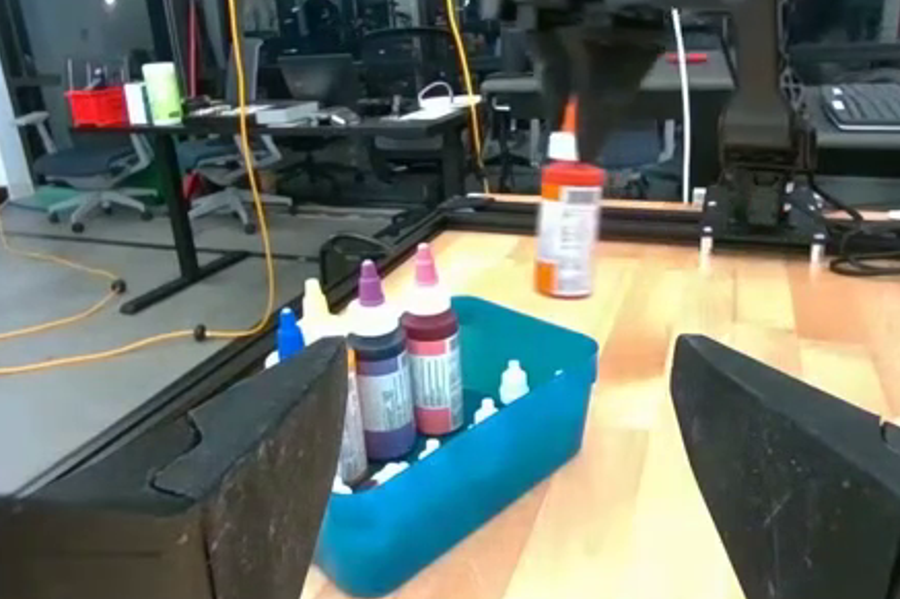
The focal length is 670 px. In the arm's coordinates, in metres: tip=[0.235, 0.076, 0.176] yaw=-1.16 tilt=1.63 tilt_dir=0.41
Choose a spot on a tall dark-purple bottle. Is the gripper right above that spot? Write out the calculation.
Tall dark-purple bottle: at (379, 367)
Spot straight below the gripper: below the picture
Offset right in the picture ≈ -0.054 m
Offset up in the picture ≈ 0.199 m
Picture right, in the arm's axes = (cos(yaw), sin(yaw)) = (cos(-1.16), sin(-1.16)) = (0.399, -0.917)
Picture up, in the arm's axes = (-sin(yaw), cos(yaw)) = (0.917, 0.399)
Move = offset right × picture right + offset up × picture up = -0.054 × (0.399, -0.917) + 0.199 × (0.917, 0.399) = (0.161, 0.129) m
New position = tip + move = (0.235, 0.076) + (0.161, 0.129) = (0.396, 0.205) m
Length of the move = √(0.161² + 0.129²) = 0.206 m
Lined up (within 0.02 m)? 0.206 ≥ 0.02, so no
